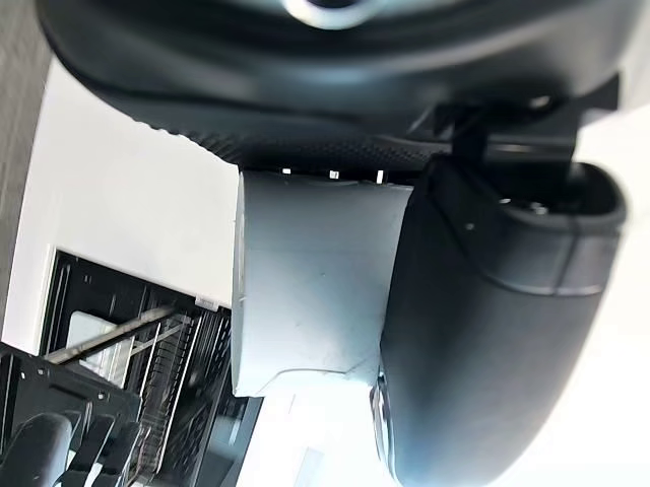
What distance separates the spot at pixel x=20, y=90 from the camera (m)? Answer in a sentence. The spot at pixel x=20, y=90 has a depth from the camera of 0.645 m.
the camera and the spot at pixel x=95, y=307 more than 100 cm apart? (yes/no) no
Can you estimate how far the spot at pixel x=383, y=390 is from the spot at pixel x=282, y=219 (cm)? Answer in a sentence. Between the spot at pixel x=282, y=219 and the spot at pixel x=383, y=390, the distance is 5.2 cm.
